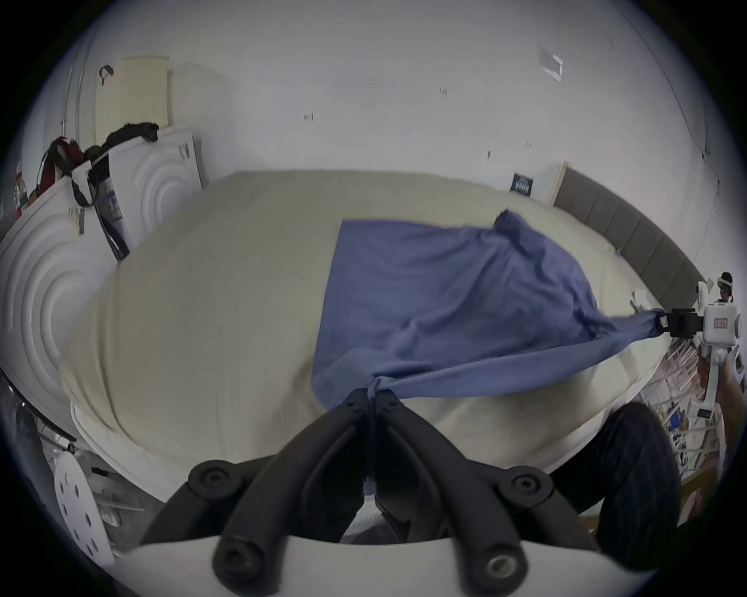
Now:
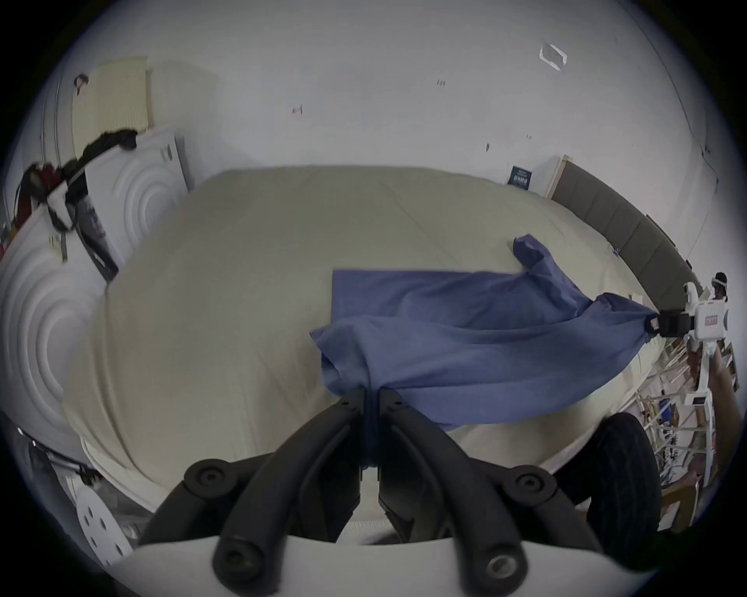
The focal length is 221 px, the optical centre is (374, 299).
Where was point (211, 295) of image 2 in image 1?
[218, 264]
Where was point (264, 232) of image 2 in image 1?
[273, 216]
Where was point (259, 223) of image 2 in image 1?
[269, 210]
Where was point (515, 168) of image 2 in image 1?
[516, 175]
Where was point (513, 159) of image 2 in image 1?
[514, 166]
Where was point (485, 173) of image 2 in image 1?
[487, 180]
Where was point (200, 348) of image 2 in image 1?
[200, 306]
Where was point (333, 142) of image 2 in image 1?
[341, 148]
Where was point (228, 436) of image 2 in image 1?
[213, 386]
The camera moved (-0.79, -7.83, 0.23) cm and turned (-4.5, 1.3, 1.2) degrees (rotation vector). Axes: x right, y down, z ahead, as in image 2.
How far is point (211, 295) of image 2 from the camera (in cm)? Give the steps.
Match in image 1: (218, 264)
Lens distortion: too large to triangulate
Depth: about 32.2 cm
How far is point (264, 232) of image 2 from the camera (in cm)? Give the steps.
Match in image 1: (273, 216)
Lens distortion: too large to triangulate
Depth: about 45.1 cm
